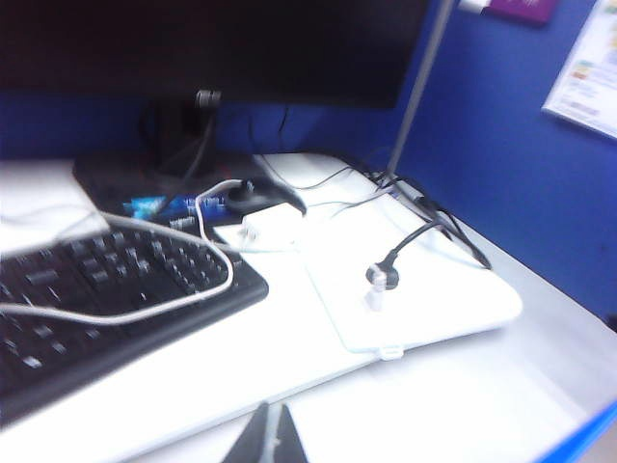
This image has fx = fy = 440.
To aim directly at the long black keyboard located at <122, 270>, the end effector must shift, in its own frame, down.
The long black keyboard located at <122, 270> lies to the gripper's left.
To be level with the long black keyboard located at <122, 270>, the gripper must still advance 26 cm.
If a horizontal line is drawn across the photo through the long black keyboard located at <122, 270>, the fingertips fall below it.
